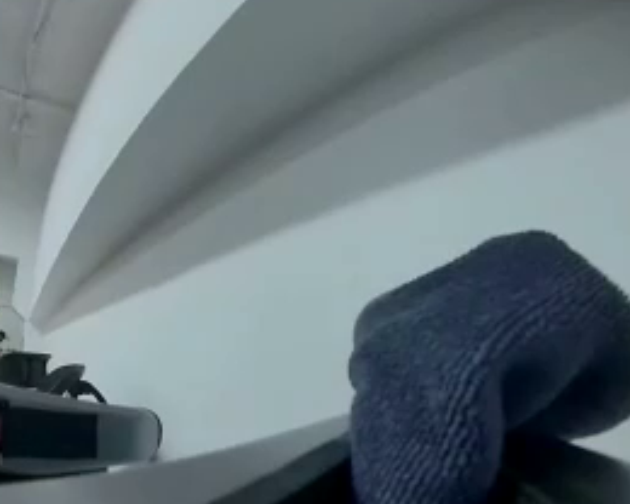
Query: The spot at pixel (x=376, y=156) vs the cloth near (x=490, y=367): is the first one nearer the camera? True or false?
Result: false
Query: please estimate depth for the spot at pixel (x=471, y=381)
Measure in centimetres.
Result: 5.8 cm
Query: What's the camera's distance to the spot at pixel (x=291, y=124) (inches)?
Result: 20.6 in
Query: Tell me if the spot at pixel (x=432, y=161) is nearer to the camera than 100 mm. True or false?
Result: false
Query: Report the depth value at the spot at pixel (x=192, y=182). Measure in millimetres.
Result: 707 mm
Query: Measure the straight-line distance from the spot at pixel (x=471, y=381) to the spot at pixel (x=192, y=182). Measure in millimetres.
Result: 716 mm
